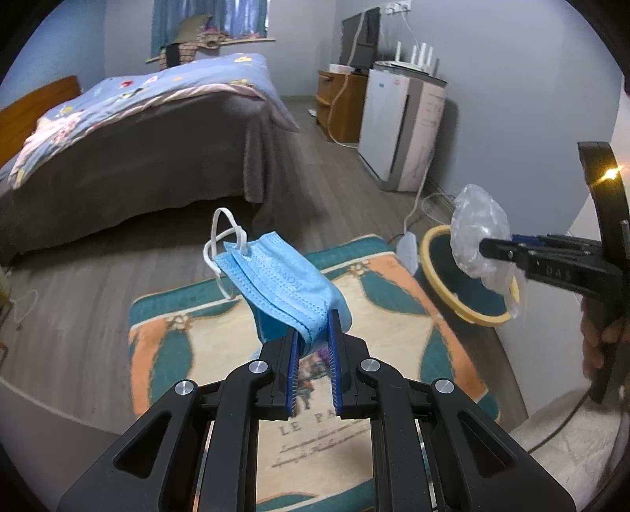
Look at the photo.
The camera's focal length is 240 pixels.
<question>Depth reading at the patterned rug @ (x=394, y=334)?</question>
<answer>35.4 cm</answer>
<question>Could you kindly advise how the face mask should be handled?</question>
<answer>Hold it gently by an edge or the ear loops so that it doesn't tear.</answer>
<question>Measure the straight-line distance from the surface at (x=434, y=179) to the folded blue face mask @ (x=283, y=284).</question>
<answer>121.3 cm</answer>
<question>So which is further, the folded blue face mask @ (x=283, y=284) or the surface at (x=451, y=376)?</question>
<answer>the surface at (x=451, y=376)</answer>
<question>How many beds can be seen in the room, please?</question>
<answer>There is one bed.</answer>
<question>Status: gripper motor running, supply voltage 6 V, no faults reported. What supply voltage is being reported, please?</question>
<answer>6 V</answer>
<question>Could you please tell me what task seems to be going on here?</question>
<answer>Tidying up litter</answer>
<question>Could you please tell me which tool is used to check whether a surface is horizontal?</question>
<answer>A spirit level</answer>
